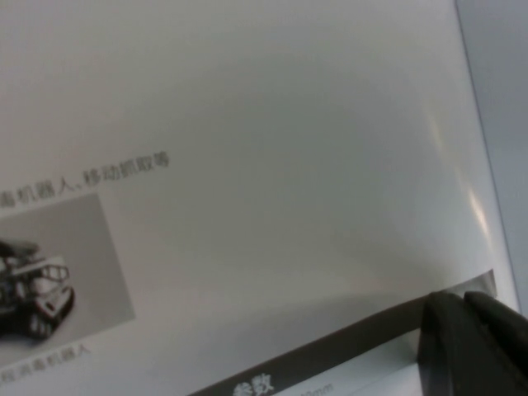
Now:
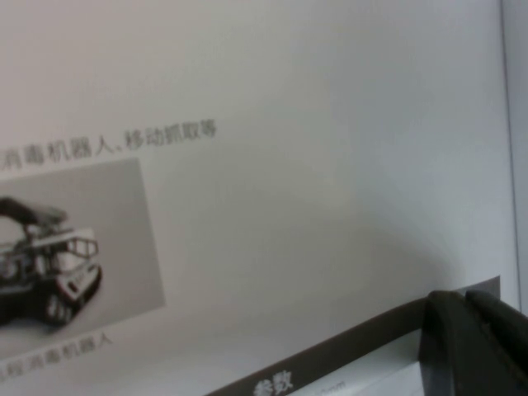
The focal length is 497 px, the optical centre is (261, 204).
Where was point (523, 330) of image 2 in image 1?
on the gripper
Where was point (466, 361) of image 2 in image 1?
on the gripper
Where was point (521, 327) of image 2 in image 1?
on the gripper
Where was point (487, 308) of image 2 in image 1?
on the gripper
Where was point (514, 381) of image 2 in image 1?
on the gripper
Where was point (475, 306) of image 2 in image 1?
on the gripper
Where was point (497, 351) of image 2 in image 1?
on the gripper
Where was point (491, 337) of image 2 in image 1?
on the gripper
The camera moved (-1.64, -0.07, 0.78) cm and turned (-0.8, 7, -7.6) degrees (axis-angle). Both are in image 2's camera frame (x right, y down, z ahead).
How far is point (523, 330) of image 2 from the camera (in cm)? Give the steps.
In image 1: it moves with the camera, so can't triangulate
Depth ≈ 9.0 cm
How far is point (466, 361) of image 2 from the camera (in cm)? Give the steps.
In image 1: it moves with the camera, so can't triangulate
Depth ≈ 8.2 cm
